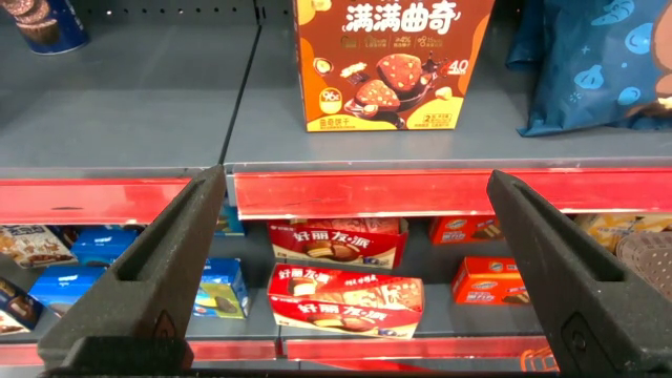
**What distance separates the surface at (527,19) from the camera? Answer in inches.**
14.6 inches

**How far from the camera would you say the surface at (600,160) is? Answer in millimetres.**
280 millimetres

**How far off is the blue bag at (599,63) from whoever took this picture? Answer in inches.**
10.3 inches

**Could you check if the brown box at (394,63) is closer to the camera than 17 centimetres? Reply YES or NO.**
NO

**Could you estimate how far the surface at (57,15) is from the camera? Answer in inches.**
16.2 inches

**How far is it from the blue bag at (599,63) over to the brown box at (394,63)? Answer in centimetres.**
15.9 centimetres

